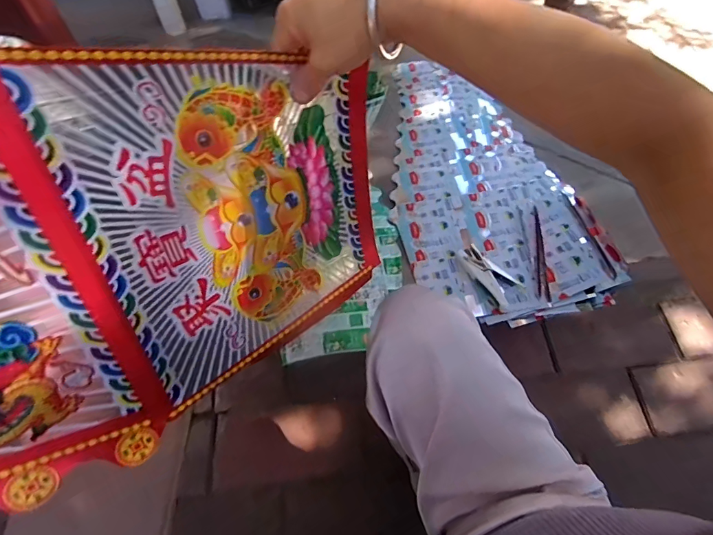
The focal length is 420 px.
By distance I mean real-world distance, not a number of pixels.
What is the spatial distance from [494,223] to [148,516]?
92.1 cm

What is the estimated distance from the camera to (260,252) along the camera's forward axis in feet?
1.330

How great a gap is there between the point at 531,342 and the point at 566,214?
310 millimetres

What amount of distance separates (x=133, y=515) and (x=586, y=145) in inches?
37.63

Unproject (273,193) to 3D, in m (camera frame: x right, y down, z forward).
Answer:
(-0.074, -0.067, 0.393)

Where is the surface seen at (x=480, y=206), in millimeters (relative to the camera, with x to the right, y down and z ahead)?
(307, -149, 1009)

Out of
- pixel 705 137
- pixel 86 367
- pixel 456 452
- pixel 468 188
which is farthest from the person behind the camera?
pixel 468 188

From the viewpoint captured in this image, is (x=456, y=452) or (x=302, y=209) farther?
(x=456, y=452)

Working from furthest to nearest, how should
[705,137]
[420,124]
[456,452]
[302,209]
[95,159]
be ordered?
1. [420,124]
2. [456,452]
3. [302,209]
4. [95,159]
5. [705,137]

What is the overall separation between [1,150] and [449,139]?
3.419ft

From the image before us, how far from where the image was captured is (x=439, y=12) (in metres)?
0.270

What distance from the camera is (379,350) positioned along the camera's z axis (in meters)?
0.506

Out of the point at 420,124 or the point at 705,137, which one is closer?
the point at 705,137

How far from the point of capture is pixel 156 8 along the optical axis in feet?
4.979

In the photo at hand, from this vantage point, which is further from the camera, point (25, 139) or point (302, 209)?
point (302, 209)

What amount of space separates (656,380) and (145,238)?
1010mm

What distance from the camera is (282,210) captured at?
1.330ft

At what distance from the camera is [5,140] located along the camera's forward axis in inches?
10.47

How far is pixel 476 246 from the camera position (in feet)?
3.104

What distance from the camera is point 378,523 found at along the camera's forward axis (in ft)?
2.414

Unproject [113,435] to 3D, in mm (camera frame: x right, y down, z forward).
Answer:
(-199, 140, 371)

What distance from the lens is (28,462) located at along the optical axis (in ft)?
1.126

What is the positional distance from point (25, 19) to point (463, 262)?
81.9cm
